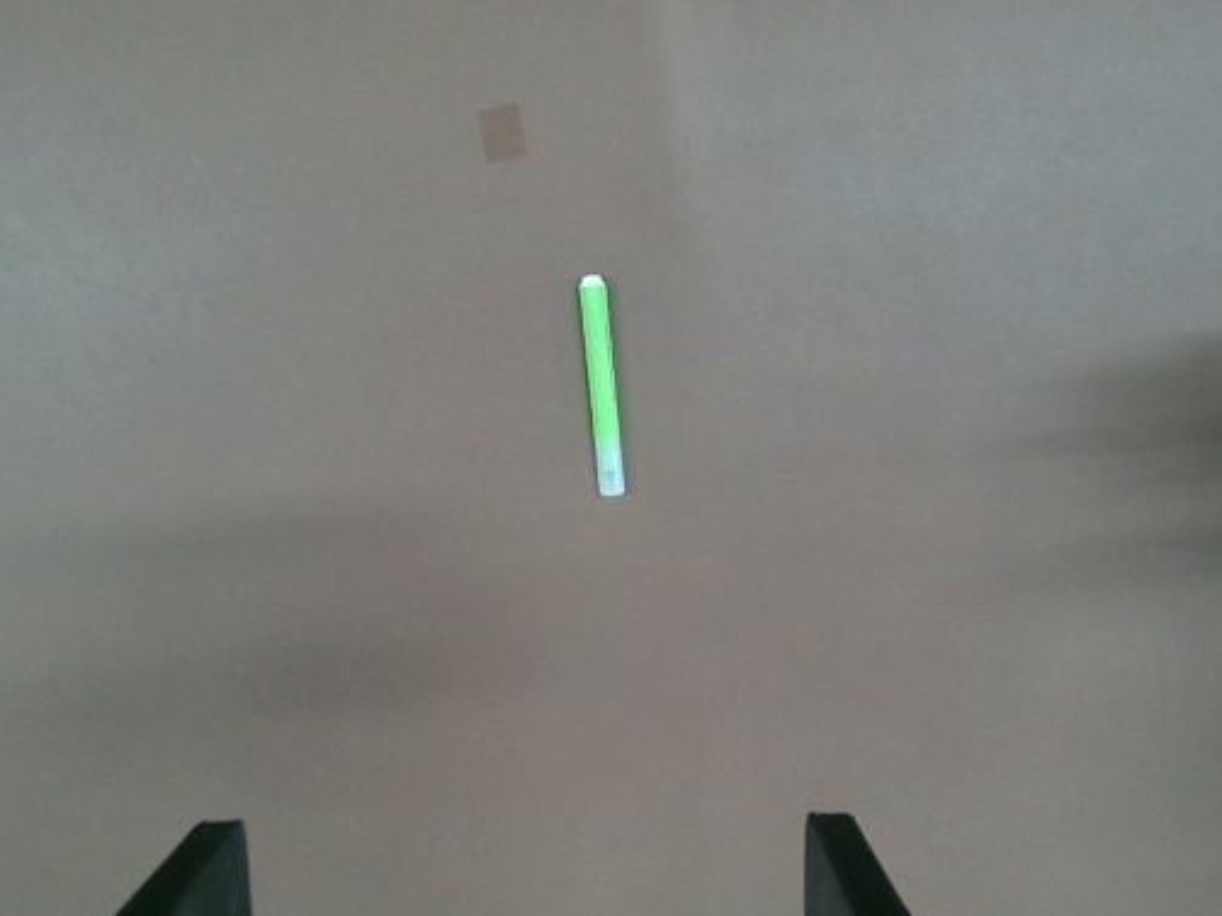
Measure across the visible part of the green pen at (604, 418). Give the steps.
True size ≈ 13.5 cm
Edges: (591, 275), (612, 497)
Apparent size = √((612 − 591)² + (497 − 275)²) = 223 px
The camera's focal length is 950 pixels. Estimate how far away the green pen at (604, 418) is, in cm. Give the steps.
Distance from the camera = focal length × true size ÷ apparent size = 950 × 13.5 ÷ 223 = 57.5 cm
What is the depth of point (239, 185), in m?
0.554
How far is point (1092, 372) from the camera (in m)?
0.569
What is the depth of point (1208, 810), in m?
0.617
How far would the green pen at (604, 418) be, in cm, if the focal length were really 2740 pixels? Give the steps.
Distance from the camera = focal length × true size ÷ apparent size = 2740 × 13.5 ÷ 223 = 165.9 cm
